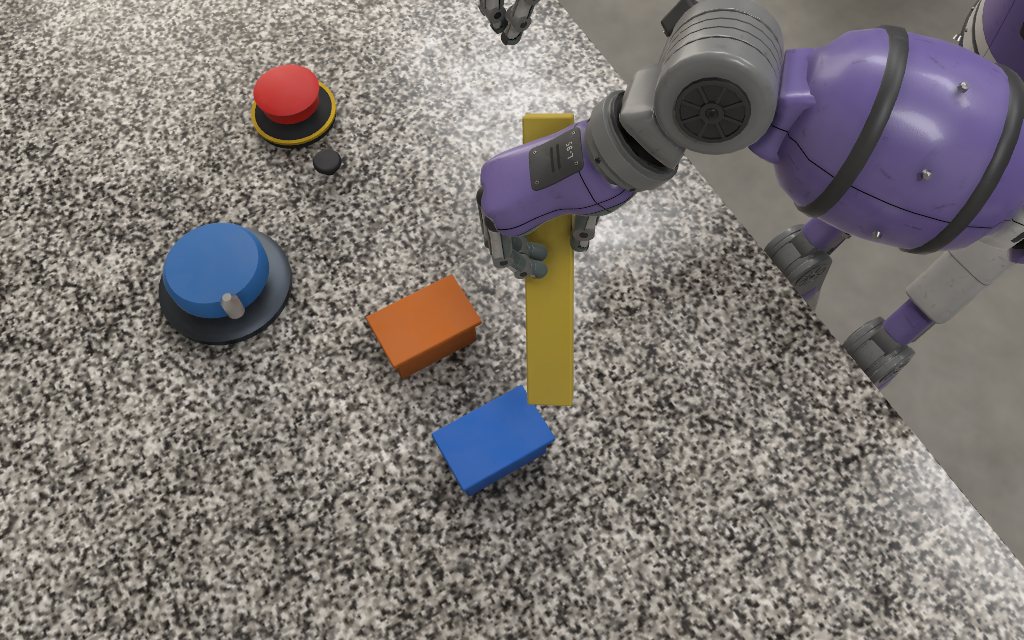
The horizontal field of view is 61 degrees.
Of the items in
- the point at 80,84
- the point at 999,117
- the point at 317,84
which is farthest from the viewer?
the point at 80,84

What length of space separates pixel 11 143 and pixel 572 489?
0.879 meters

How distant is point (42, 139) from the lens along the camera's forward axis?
1166mm

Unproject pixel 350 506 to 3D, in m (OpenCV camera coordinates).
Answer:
(-0.176, 0.203, 0.943)

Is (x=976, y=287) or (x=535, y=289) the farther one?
(x=976, y=287)

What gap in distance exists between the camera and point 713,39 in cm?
46.3

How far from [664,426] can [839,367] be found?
222 millimetres

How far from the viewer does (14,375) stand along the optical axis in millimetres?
1014

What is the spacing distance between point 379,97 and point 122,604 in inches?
27.81

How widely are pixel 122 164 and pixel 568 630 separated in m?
0.820

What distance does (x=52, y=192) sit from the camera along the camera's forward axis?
3.700 ft

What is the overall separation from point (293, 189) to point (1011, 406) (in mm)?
1536

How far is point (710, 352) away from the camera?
101.9 cm

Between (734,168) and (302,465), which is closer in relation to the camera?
(302,465)

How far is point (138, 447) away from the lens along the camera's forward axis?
974 mm

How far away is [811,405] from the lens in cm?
98.9

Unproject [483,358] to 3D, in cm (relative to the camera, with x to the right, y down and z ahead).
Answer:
(-3.4, 4.5, 101.8)

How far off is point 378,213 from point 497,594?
1.629 feet

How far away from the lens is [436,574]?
910 mm

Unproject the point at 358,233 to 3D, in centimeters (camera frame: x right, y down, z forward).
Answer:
(-19.5, -11.0, 109.6)

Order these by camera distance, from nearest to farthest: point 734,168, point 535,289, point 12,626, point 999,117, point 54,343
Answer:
point 999,117, point 535,289, point 12,626, point 54,343, point 734,168

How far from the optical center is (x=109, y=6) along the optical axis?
1272mm
